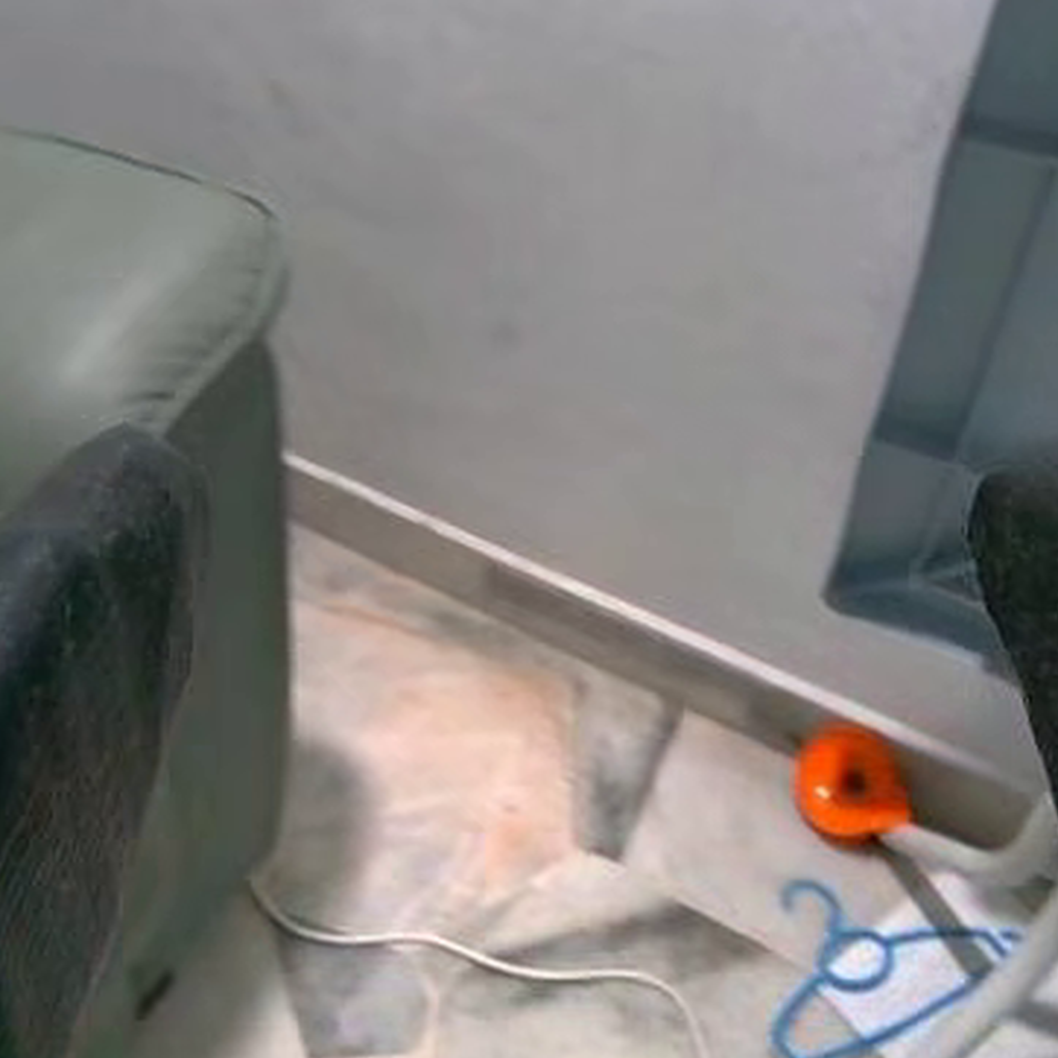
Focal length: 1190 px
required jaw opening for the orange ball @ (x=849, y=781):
9 centimeters.
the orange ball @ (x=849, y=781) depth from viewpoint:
98 centimeters.
